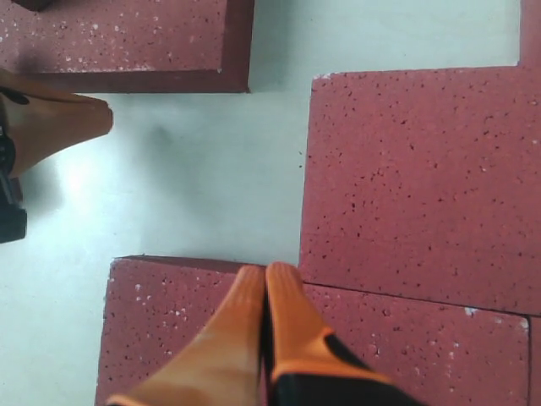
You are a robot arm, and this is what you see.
Identify whichever of the spot at pixel [90, 215] and the spot at pixel [485, 220] lies farther from the camera.
Options: the spot at pixel [485, 220] | the spot at pixel [90, 215]

the spot at pixel [90, 215]

From this vantage point, how far off is the spot at pixel [448, 42]?
Options: 151mm | 265mm | 86mm

265mm

For this image, determine the depth of the spot at pixel [72, 172].
Options: 591mm | 349mm

349mm

Depth estimate for the spot at pixel [530, 145], please.
Options: 201mm | 111mm

201mm

Distance of the spot at pixel [506, 156] from the lens?
Options: 445mm | 204mm

204mm

the depth at the spot at pixel [485, 104]?
Options: 116mm | 209mm | 375mm

209mm

